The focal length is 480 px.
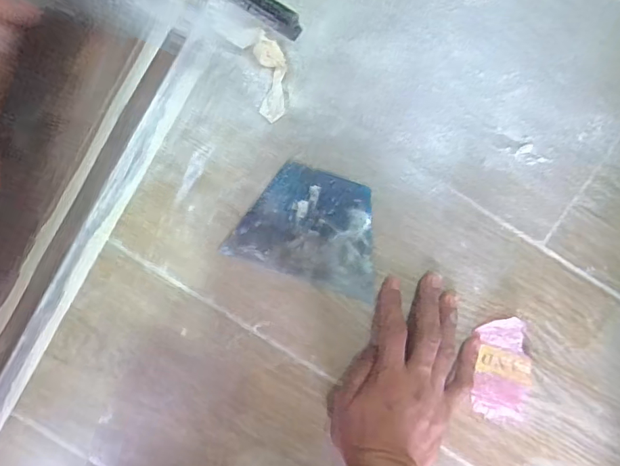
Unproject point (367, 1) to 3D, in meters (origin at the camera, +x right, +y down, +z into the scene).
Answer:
(0.049, -0.197, 0.409)

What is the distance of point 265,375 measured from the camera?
0.452 meters

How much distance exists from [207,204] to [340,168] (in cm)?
12.5

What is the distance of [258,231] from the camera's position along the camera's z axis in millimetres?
435

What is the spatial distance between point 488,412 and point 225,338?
0.820 ft

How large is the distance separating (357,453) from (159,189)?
287mm

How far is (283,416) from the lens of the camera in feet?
1.491

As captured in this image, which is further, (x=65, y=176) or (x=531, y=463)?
(x=531, y=463)

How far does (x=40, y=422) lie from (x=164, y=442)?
0.417ft

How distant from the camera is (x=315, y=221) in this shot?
43.1 cm

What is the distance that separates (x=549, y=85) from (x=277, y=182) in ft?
0.811

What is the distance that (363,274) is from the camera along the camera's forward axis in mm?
431

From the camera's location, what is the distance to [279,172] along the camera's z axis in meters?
0.428

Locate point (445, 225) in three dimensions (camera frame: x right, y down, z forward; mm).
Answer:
(120, -6, 423)

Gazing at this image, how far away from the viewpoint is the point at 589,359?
1.390ft

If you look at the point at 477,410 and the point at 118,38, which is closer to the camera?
the point at 118,38

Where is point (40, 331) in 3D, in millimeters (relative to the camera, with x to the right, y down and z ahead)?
(-260, 95, 462)

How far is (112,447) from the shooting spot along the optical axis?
18.53 inches

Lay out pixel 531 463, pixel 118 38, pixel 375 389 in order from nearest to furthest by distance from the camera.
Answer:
1. pixel 118 38
2. pixel 375 389
3. pixel 531 463

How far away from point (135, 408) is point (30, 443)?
0.385ft

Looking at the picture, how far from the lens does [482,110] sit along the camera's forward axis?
412 mm

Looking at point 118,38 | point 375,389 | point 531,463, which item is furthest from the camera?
point 531,463
